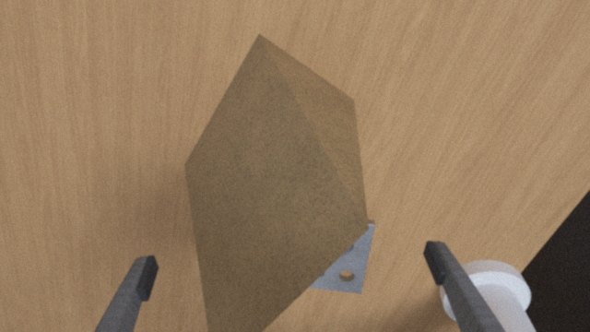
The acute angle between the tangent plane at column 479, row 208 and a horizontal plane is 0°.
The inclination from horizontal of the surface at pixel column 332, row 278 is 0°.
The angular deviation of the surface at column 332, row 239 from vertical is 29°.
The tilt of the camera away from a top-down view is 30°.
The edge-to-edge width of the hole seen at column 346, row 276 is 0.7 in.
